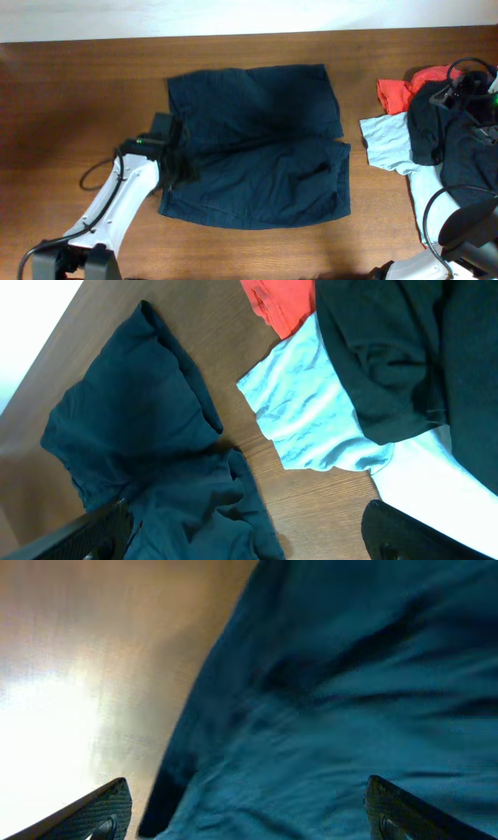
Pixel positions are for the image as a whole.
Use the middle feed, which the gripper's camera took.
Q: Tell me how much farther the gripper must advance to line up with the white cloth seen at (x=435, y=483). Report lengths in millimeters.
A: 134
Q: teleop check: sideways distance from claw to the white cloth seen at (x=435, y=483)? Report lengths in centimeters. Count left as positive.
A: -19.2
